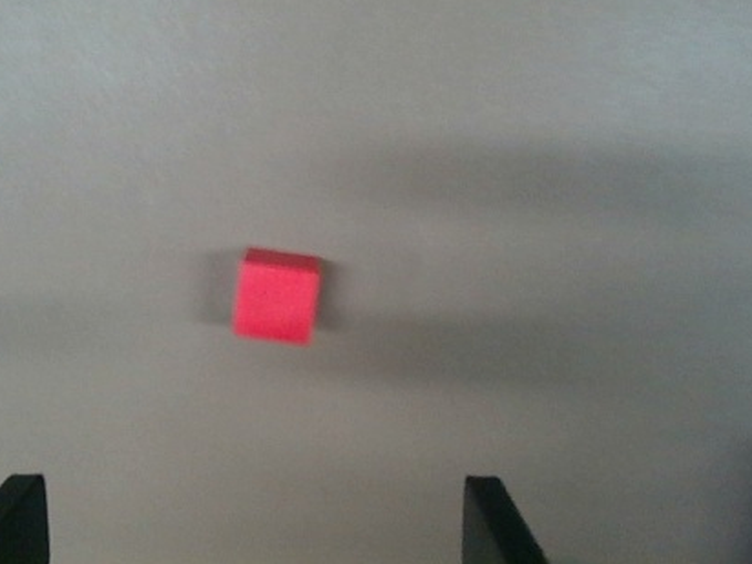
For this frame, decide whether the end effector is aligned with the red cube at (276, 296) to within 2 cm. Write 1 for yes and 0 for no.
0

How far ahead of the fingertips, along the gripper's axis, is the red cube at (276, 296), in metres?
0.147

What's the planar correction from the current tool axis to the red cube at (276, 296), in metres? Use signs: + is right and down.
-0.001, -0.031

